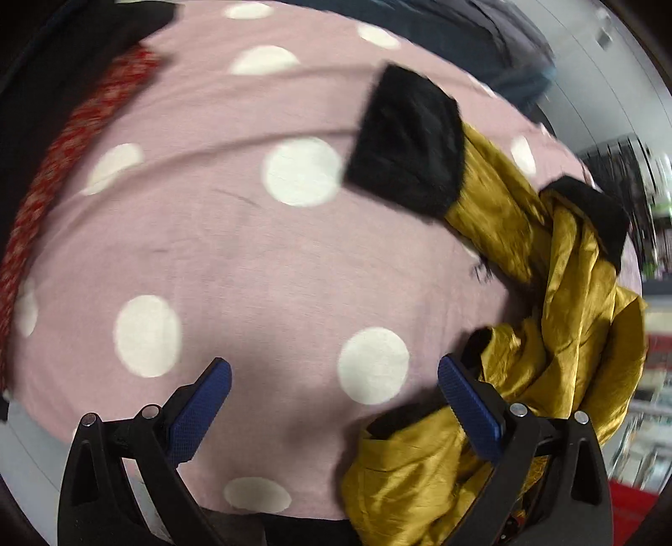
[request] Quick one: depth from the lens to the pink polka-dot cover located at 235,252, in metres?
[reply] 0.206 m
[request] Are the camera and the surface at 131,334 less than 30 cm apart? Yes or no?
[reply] yes
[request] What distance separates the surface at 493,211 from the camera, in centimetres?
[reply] 25.3 cm
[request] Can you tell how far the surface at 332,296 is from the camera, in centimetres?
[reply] 22.2 cm
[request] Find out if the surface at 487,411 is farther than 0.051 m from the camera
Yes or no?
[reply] yes
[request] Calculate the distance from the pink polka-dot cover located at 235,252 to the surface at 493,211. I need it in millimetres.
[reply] 278 mm
